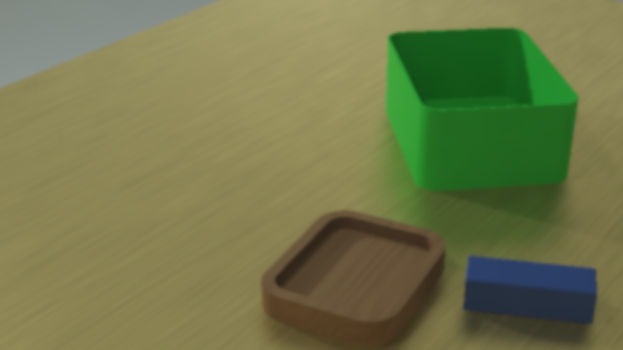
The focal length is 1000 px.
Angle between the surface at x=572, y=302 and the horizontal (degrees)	90°
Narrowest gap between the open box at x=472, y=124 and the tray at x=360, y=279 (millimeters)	69mm
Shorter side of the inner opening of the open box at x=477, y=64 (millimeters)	99mm
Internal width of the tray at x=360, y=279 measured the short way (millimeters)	63mm
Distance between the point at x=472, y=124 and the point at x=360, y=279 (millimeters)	138mm
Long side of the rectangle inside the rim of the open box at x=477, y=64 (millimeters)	134mm
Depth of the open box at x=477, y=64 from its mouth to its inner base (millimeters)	54mm
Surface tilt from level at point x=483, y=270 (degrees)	0°
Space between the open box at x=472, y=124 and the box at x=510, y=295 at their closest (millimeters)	106mm
